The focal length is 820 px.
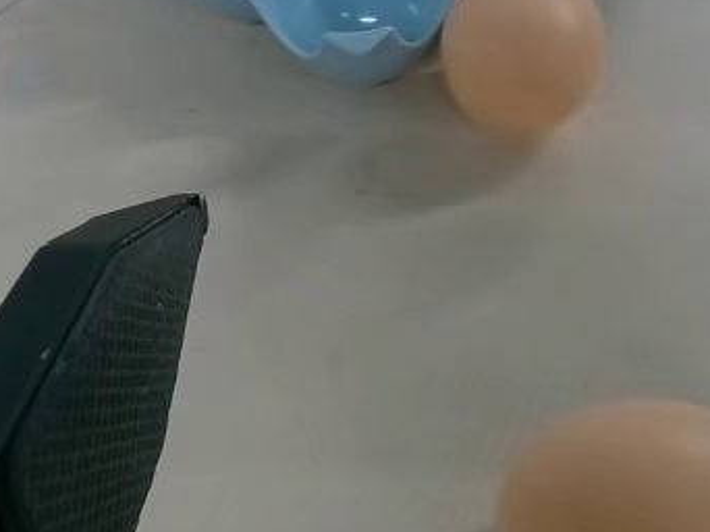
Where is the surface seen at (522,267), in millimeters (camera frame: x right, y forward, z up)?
(35, 169, 0)

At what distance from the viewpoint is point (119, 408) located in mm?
78

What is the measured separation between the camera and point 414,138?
7.81 inches

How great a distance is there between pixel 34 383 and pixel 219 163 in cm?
14.1

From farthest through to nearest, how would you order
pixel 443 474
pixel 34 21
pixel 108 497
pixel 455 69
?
1. pixel 34 21
2. pixel 455 69
3. pixel 443 474
4. pixel 108 497

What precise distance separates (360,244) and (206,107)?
0.066 metres

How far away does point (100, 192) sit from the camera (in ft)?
0.652

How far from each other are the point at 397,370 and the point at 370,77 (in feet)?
0.262

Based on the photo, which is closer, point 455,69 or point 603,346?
point 603,346

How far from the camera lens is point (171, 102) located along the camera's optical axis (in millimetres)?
218

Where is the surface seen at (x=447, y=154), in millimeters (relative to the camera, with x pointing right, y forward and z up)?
(22, 193, 27)

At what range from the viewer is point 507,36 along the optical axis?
17.7 centimetres

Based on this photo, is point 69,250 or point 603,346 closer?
point 69,250

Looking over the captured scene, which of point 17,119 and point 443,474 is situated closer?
point 443,474

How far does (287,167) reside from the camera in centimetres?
19.7

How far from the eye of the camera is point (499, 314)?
16.1 cm

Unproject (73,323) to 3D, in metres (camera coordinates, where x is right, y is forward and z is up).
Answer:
(-0.023, 0.069, -0.004)

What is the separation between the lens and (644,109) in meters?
0.195

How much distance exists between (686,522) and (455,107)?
12.8 cm

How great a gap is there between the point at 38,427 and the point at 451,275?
115 millimetres

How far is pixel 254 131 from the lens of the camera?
20.7 centimetres

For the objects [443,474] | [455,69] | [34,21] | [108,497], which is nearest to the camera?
[108,497]

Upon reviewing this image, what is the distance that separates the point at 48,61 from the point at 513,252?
5.85 inches
